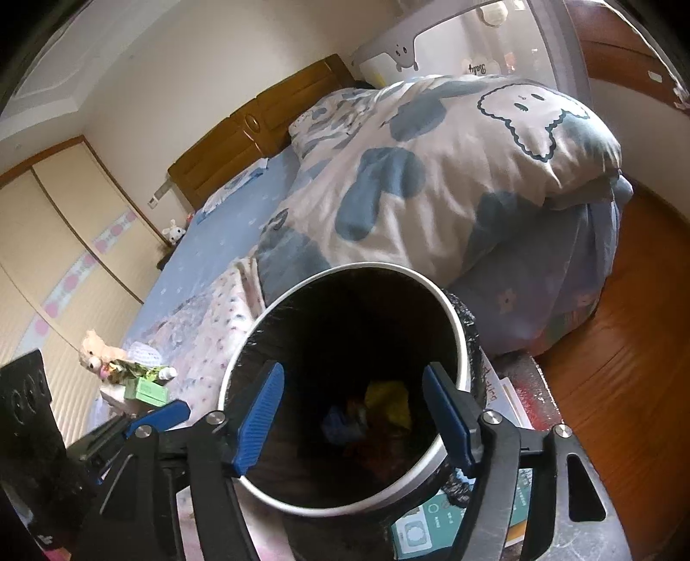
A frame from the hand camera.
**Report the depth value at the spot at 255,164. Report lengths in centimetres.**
183.6 centimeters.

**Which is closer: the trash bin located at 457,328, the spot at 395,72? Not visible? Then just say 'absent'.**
The trash bin located at 457,328.

